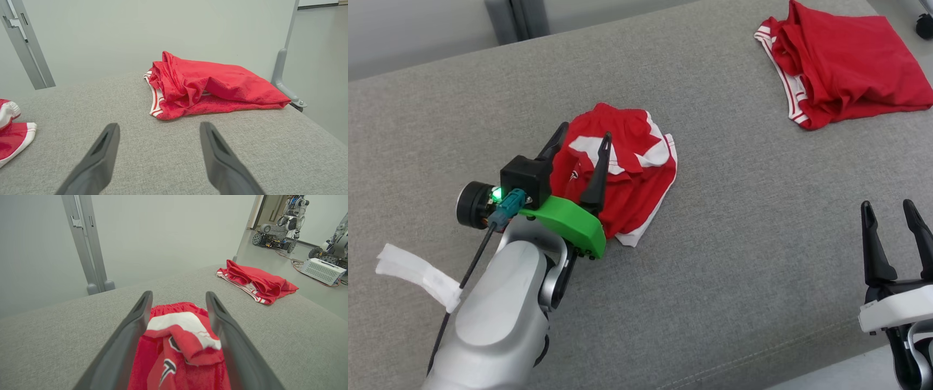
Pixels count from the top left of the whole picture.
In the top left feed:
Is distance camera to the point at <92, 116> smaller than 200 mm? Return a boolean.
false

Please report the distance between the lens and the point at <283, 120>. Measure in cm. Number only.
31.2

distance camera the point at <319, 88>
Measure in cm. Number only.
114.4

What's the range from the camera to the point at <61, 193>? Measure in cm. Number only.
6.1

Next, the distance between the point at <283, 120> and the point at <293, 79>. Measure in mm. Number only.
1073

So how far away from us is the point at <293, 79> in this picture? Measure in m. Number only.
1.239

